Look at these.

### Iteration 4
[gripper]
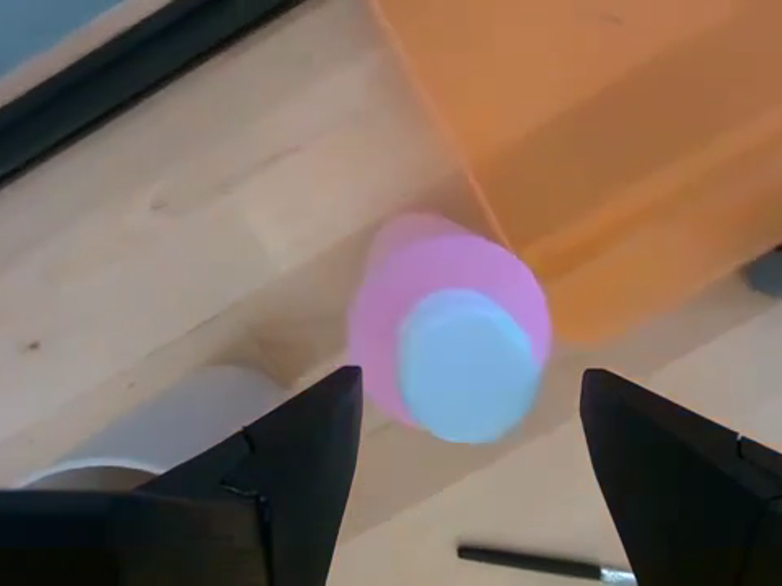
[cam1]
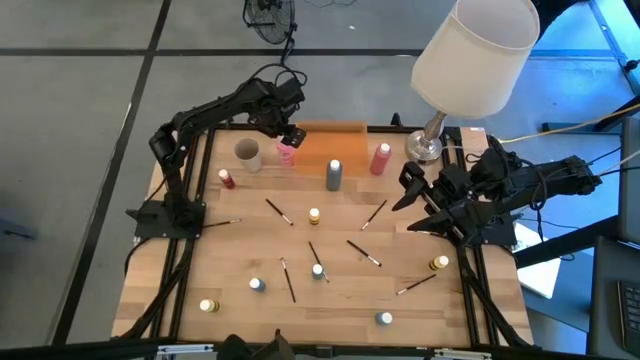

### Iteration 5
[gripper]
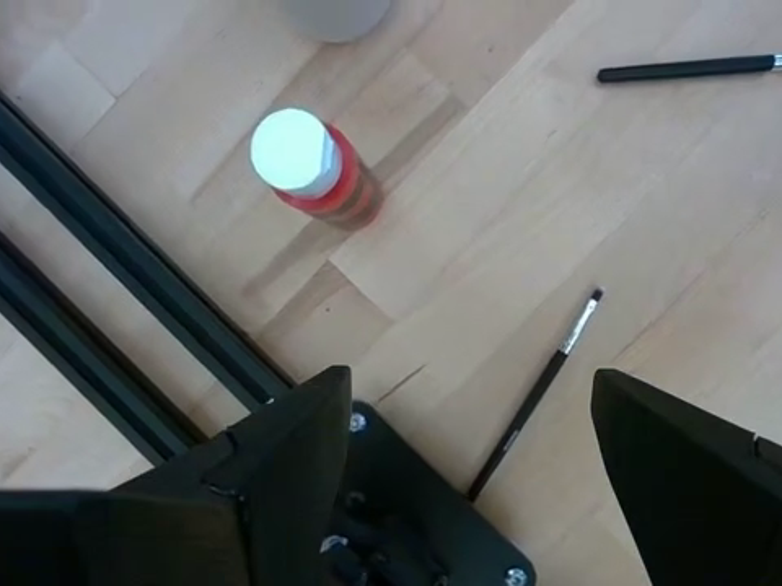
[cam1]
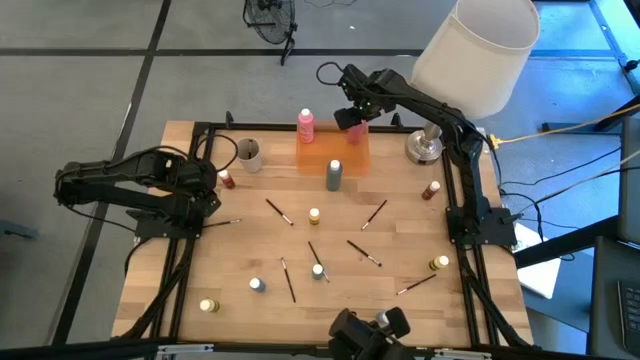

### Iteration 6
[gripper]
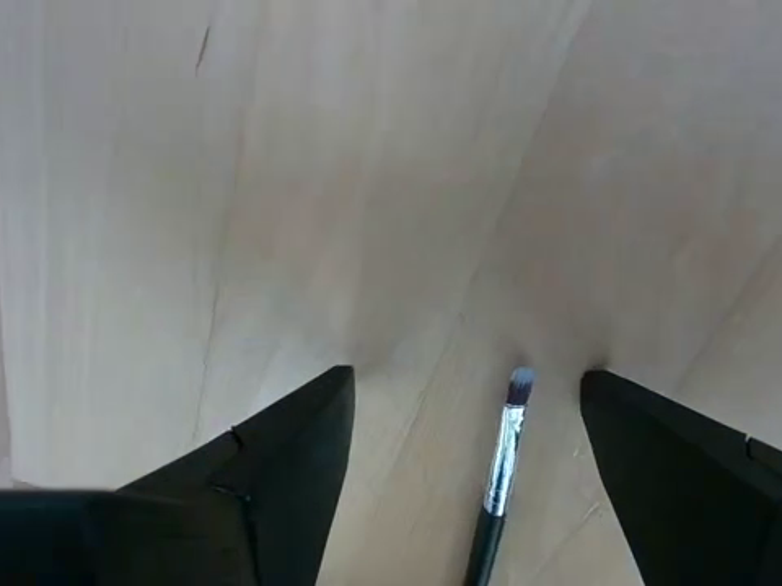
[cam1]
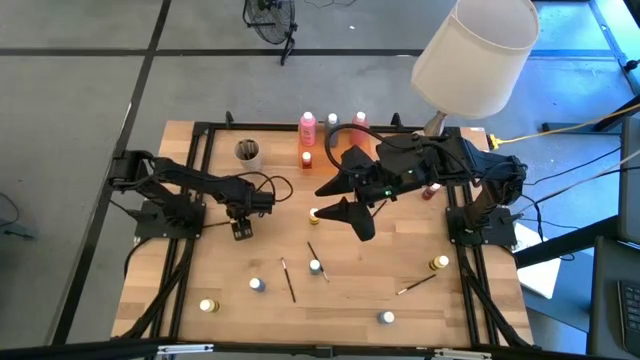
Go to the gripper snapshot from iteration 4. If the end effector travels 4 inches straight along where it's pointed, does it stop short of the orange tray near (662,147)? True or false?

True.

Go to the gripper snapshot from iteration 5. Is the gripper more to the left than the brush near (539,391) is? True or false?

True.

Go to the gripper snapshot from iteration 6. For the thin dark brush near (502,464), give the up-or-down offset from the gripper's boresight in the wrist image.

Shift 0.7 inches down to line up.

